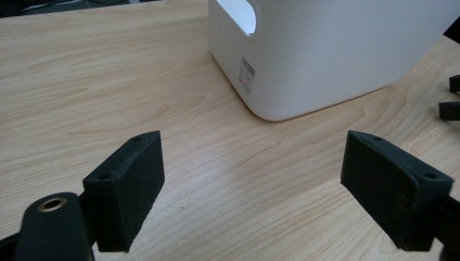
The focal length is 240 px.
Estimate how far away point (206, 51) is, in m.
0.34
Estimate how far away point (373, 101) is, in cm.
31.6
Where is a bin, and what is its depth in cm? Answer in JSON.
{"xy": [326, 53], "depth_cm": 19.4}
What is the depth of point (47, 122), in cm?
23.4
